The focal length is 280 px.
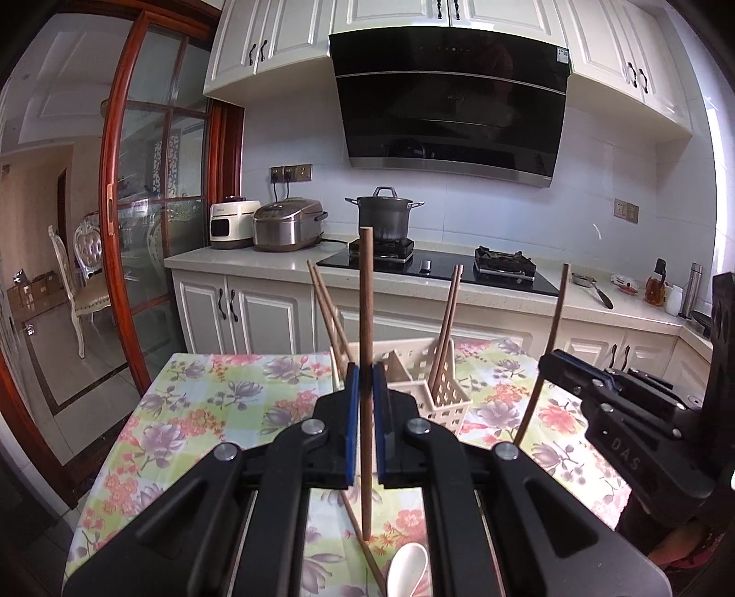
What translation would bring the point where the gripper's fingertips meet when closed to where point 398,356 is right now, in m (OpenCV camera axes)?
(0.039, 0.030, 0.206)

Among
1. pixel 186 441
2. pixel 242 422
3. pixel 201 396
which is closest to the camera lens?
pixel 186 441

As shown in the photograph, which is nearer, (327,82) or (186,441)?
(186,441)

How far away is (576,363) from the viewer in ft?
0.472

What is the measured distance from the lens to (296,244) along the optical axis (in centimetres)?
113.5

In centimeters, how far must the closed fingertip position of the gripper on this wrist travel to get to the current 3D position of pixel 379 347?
19.8

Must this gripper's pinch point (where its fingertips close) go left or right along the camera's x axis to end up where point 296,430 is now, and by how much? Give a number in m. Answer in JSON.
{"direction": "left", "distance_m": 0.020}

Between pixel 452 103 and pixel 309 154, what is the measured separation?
0.776 m

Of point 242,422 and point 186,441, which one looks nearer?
point 186,441

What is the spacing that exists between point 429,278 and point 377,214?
0.320 metres

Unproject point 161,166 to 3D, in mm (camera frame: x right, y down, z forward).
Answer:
(-1036, -683, 1030)

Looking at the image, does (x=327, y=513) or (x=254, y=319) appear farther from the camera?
(x=254, y=319)

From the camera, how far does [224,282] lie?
990mm

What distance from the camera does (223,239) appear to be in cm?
117.3

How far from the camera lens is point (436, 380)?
0.327 meters

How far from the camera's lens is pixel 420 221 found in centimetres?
127.7

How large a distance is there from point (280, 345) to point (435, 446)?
1007 mm

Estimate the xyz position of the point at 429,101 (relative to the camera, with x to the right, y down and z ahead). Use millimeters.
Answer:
(244, -772, 873)

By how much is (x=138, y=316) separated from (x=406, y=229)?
4.367ft

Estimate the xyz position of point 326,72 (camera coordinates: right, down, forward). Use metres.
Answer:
(-0.175, -1.006, 0.933)

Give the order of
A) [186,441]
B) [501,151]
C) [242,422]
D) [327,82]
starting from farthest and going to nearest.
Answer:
[327,82], [501,151], [242,422], [186,441]

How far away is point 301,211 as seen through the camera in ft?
3.611

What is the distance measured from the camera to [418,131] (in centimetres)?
98.5

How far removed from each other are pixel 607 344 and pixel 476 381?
0.588 meters

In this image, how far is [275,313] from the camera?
966 millimetres

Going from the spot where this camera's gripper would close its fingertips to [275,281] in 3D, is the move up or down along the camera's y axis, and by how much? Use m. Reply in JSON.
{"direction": "up", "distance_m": 0.104}

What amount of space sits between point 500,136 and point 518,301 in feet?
2.288
